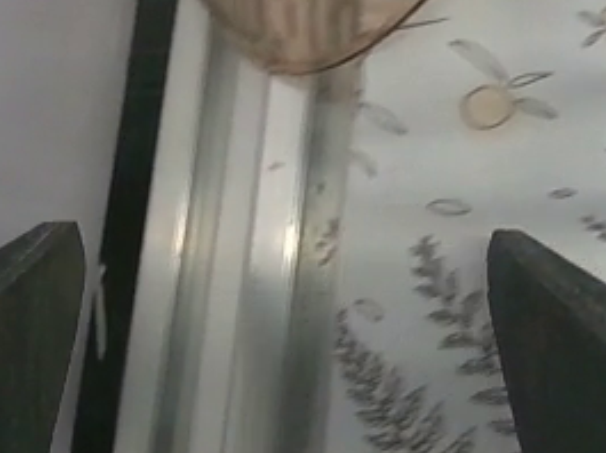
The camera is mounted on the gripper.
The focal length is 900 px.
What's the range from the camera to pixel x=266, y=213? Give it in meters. That's 0.186 m.
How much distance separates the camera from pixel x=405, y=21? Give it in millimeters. It's 165 mm away.
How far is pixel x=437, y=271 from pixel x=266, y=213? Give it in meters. Best guess: 0.043 m.
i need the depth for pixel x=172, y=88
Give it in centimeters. Close to 20.9 cm.
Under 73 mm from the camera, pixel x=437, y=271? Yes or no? No
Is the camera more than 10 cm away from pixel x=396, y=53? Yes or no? Yes
